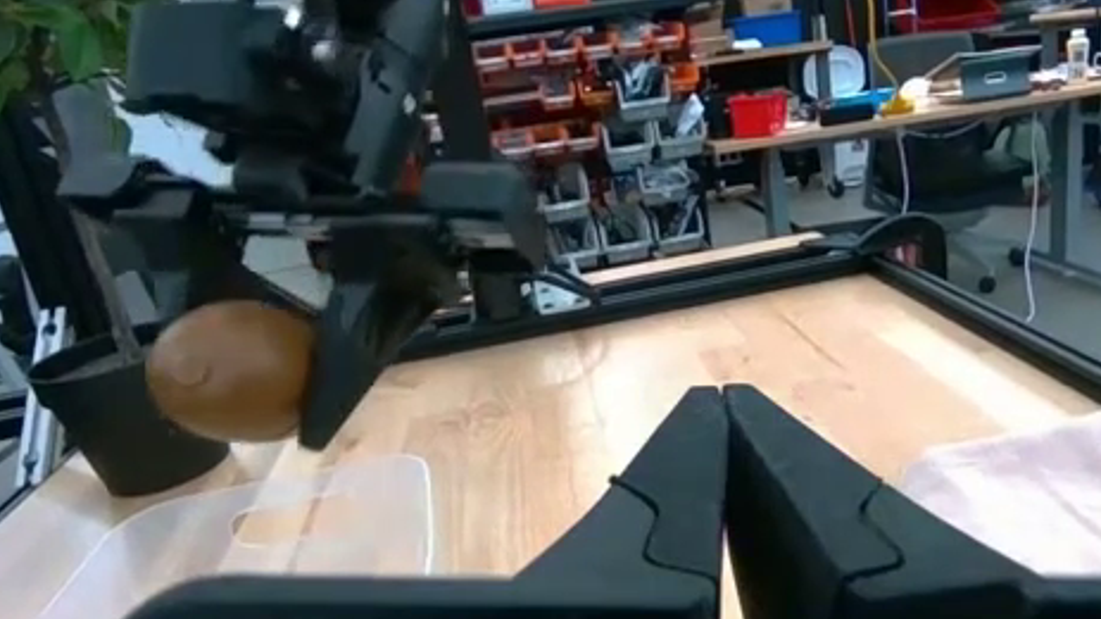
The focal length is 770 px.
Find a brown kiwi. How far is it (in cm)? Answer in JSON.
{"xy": [229, 355], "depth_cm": 24.8}
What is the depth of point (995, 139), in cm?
302.0
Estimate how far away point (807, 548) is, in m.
0.07
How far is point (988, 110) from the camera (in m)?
2.31
